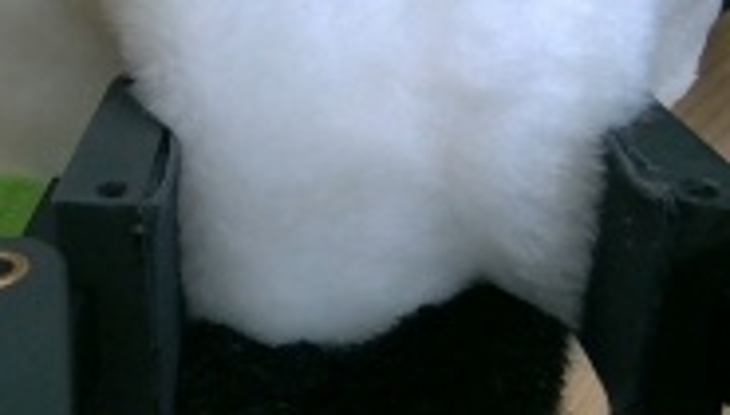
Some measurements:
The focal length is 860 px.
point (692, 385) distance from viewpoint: 81 millimeters
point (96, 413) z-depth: 79 millimeters
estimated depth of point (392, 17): 77 millimeters
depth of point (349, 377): 89 millimeters
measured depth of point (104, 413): 80 millimeters
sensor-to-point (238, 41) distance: 78 millimeters
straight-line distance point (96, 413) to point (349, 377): 25 millimeters
